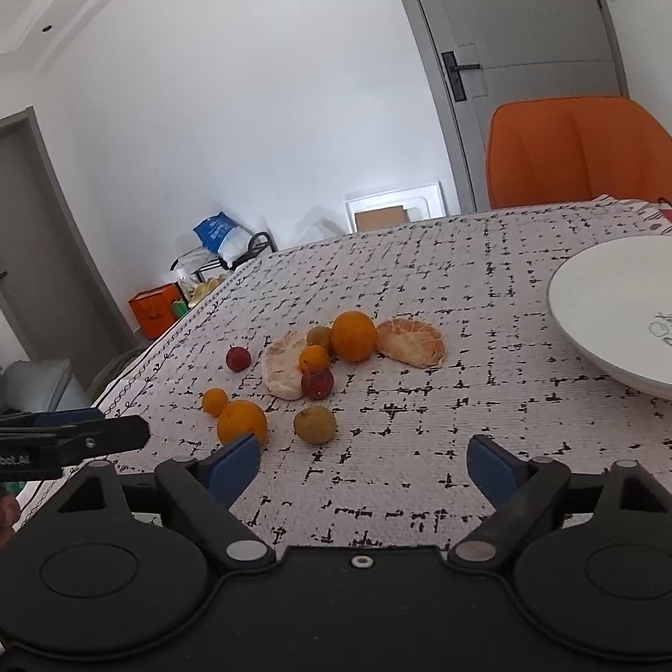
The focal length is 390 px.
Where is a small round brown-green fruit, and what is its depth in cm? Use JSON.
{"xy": [314, 425], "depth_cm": 24.7}
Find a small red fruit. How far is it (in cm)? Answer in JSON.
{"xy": [239, 359], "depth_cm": 36.4}
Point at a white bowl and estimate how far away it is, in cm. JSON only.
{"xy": [669, 314], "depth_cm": 23.5}
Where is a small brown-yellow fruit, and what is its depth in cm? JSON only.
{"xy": [317, 336], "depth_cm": 33.6}
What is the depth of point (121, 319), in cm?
246.7
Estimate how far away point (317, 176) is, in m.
1.772
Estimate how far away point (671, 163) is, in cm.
54.5
